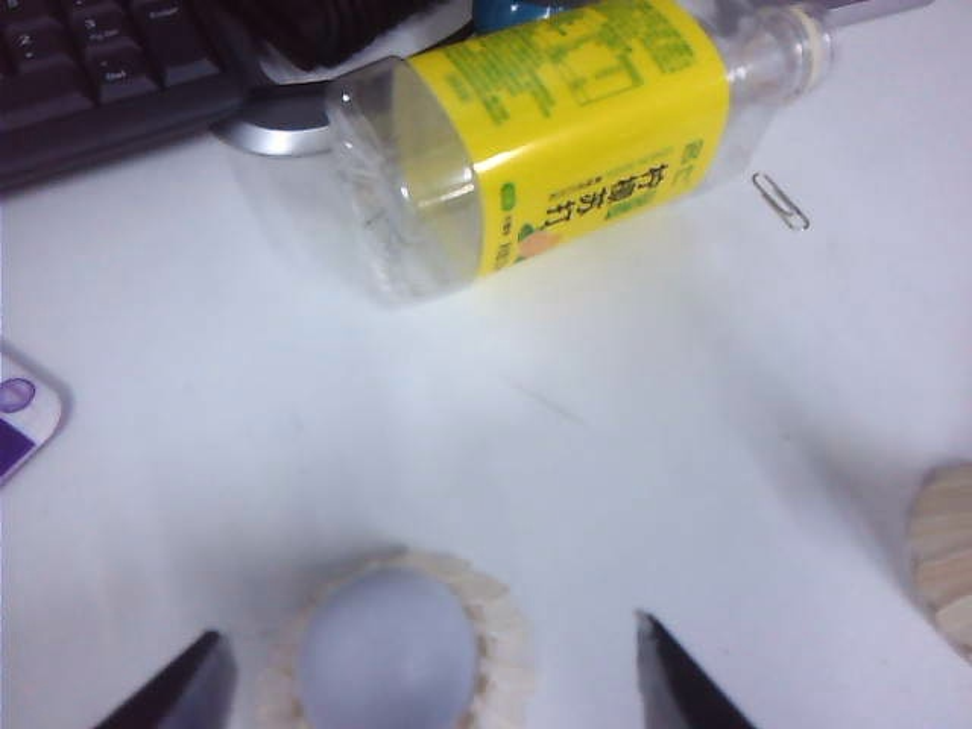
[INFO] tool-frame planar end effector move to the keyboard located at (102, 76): Left by 11.3 centimeters, then up by 5.4 centimeters.
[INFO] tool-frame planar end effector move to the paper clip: Right by 10.9 centimeters, then up by 1.1 centimeters.
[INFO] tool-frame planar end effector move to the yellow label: Right by 3.2 centimeters, then up by 4.9 centimeters.
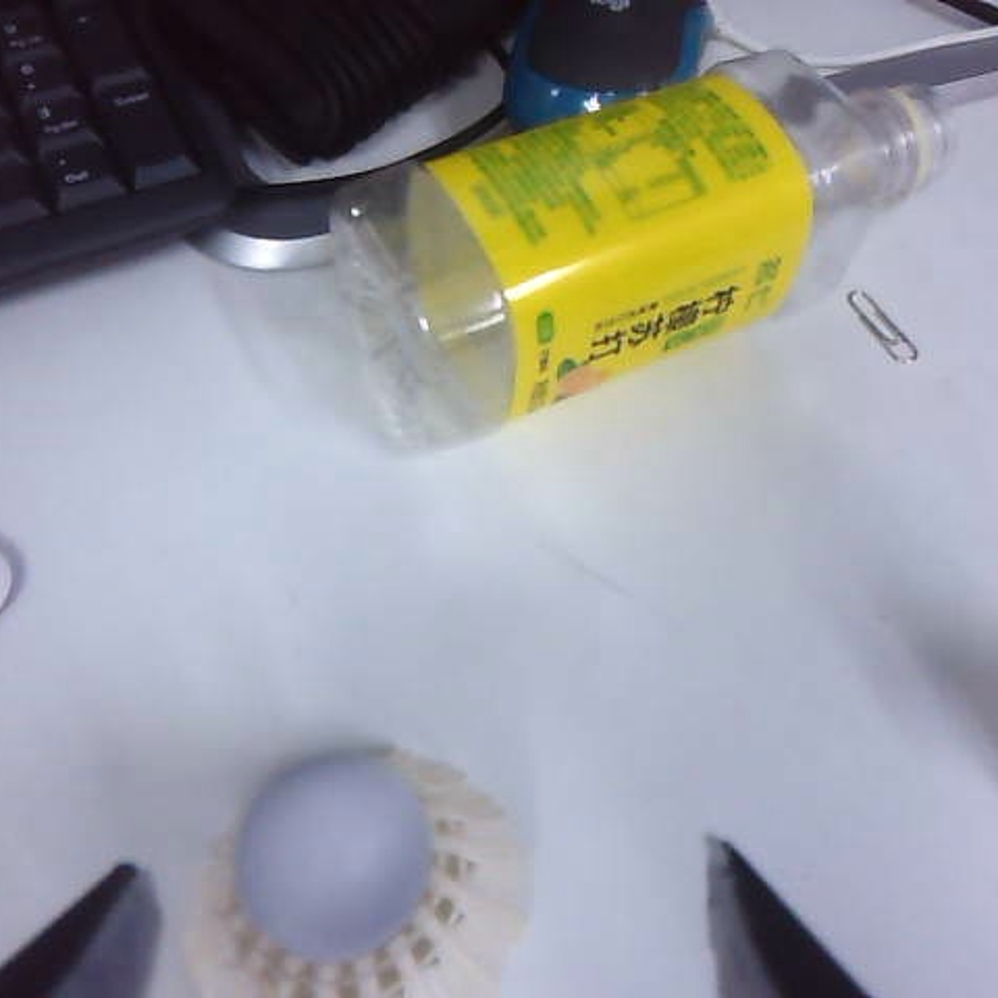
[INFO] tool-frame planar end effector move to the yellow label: Right by 3.5 centimeters, then up by 3.0 centimeters.
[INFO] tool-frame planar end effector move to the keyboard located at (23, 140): Left by 12.2 centimeters, then up by 4.2 centimeters.
